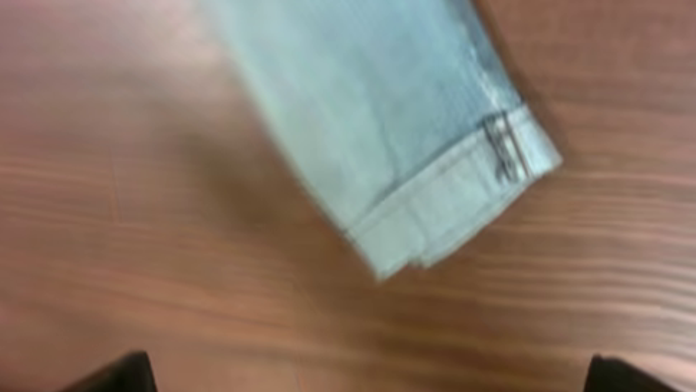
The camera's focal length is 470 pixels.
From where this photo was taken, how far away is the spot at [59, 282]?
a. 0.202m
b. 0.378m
b.
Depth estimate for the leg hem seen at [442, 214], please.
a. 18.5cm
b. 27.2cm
b.
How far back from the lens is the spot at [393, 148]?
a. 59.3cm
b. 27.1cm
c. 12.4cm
b.
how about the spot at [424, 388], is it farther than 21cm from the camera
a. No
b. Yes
b.
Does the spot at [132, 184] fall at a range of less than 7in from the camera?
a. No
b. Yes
a.
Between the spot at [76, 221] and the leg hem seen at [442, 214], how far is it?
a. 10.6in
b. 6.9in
a.
